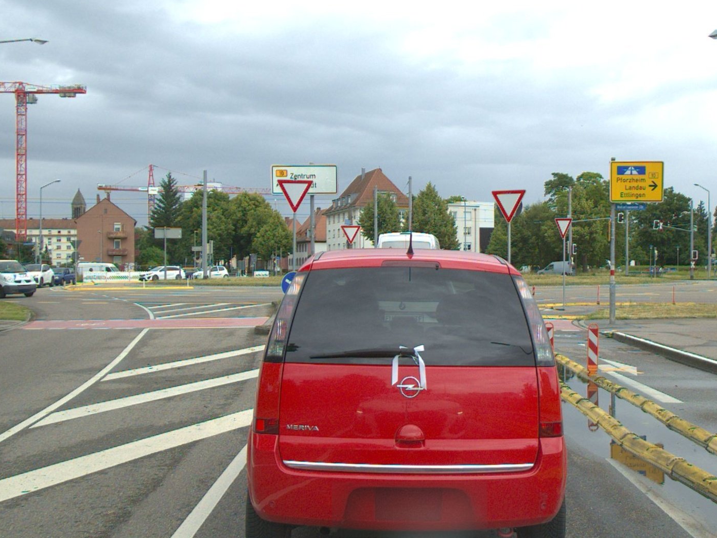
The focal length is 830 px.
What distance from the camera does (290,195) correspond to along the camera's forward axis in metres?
19.2

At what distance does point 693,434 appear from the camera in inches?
301

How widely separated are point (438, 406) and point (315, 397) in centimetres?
58

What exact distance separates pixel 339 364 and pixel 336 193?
64.4 ft

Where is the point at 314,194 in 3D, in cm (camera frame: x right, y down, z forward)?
(-121, -197, 2329)

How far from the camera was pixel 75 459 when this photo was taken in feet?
22.8

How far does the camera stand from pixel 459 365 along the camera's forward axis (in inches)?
152

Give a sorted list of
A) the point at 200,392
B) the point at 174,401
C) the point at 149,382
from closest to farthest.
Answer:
the point at 174,401 → the point at 200,392 → the point at 149,382

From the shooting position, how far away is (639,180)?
2287cm

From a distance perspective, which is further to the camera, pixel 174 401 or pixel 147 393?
pixel 147 393

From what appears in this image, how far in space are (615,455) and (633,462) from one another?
0.51 m

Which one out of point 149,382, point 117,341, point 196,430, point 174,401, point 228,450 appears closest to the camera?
point 228,450

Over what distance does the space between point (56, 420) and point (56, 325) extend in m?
17.4

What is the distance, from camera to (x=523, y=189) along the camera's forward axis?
743 inches

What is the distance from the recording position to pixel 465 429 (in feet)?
12.7

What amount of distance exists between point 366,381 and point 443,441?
454 mm

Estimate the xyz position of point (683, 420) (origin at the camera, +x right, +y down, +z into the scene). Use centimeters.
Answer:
(325, 145, 812)

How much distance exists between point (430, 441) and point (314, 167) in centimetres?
1980

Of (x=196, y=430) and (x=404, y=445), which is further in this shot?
(x=196, y=430)

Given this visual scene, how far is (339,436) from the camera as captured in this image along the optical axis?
3.90 metres

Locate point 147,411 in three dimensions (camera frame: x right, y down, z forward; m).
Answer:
(-2.30, 1.48, 9.26)

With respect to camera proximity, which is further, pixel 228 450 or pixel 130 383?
pixel 130 383

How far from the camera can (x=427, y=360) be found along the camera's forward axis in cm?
403
